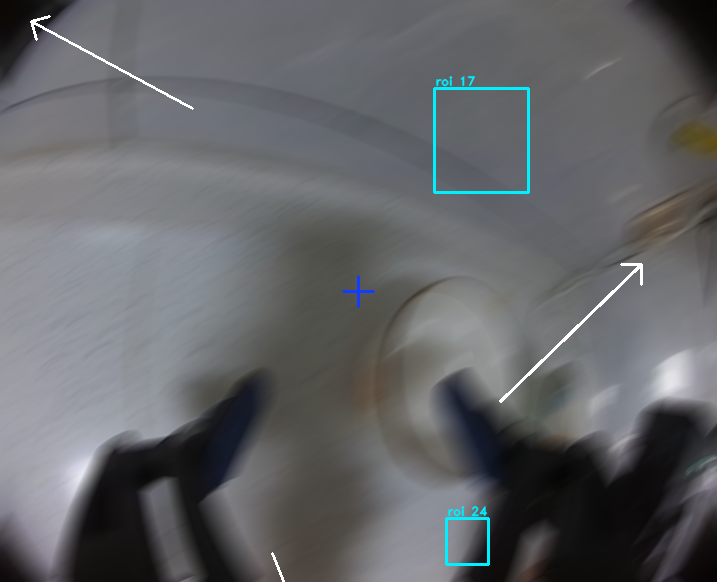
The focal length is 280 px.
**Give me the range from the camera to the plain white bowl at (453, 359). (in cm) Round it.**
22 centimeters

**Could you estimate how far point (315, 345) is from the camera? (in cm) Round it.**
17 centimeters

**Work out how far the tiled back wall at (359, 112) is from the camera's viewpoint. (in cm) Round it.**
9 centimeters

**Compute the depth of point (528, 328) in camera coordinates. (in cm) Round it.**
33 centimeters

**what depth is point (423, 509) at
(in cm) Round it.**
17 centimeters

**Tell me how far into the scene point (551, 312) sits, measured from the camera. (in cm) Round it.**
37 centimeters

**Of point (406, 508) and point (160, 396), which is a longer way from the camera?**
point (406, 508)

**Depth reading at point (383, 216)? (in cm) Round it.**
16 centimeters

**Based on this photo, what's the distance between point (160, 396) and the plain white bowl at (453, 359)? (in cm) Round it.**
21 centimeters

